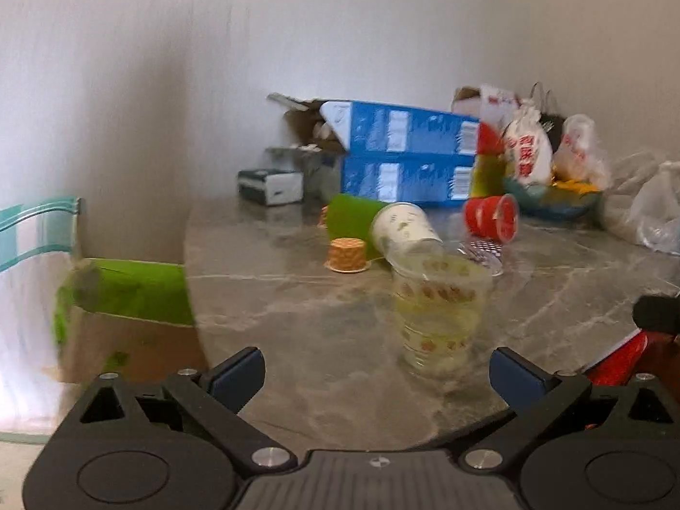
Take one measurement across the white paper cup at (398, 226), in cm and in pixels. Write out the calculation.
Real size ≈ 6.9 cm
Edge pixels: (370, 234), (427, 219)
Size in pixels = √((427 - 370)² + (234 - 219)²) = 59 px
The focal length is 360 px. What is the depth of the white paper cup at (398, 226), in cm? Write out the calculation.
Depth = focal length × real size / size in pixels = 360 × 6.9 / 59 = 42.1 cm
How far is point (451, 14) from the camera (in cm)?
90.1
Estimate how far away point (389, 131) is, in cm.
65.2
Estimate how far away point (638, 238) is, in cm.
57.9
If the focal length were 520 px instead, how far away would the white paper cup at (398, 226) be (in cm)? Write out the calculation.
Depth = focal length × real size / size in pixels = 520 × 6.9 / 59 = 60.8 cm
